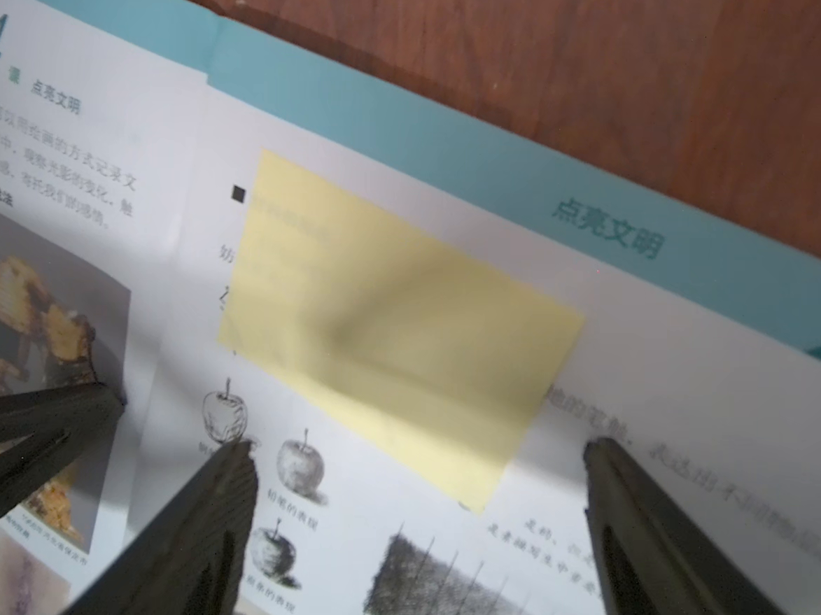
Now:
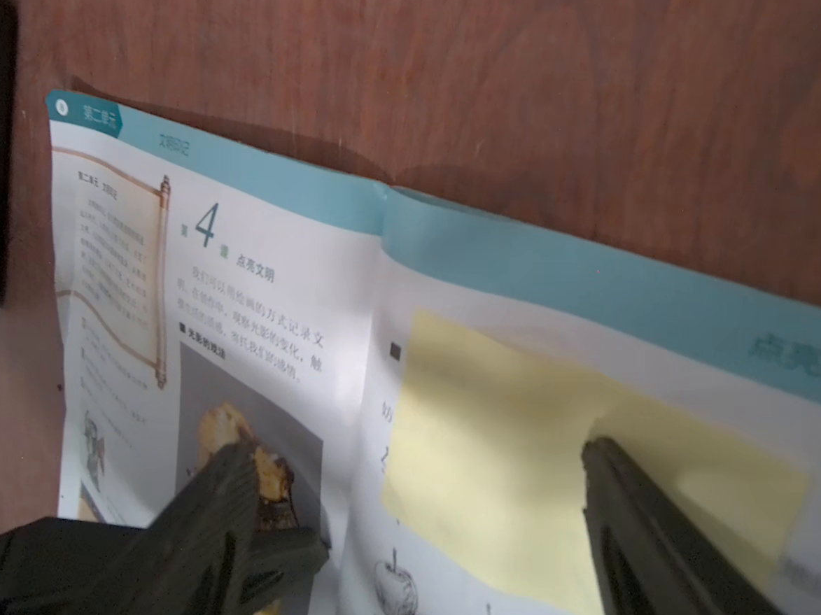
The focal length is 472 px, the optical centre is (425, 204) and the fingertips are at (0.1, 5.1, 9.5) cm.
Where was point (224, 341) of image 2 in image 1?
[11, 184]
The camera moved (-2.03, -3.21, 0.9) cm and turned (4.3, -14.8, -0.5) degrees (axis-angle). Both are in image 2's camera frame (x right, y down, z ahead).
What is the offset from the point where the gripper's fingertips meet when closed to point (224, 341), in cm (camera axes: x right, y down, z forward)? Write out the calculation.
Match in image 1: (11, 184)
Lens distortion: small, but non-square pixels can throw off triangulation
Depth ~ 16.4 cm
Right of the camera ~ -7.0 cm
Down from the camera ~ 4.4 cm
From the fingertips = (right, down, depth) - fingertips = (-7.0, 4.4, 16.4) - (0.1, 5.1, 9.5) = (-7.1, -0.7, 6.9) cm
Would closing now pinch that exact spot? no
